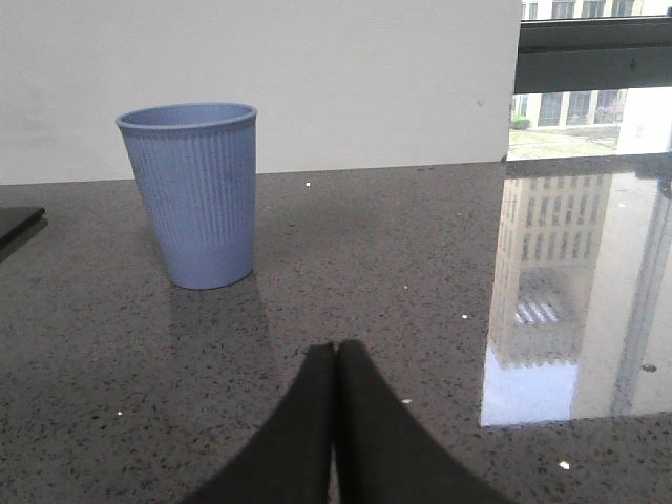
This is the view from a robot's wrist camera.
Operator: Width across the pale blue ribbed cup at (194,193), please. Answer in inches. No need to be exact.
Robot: 3 in
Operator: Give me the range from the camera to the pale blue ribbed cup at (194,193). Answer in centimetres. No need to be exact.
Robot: 29 cm
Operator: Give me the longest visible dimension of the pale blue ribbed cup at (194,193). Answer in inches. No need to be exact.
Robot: 5 in
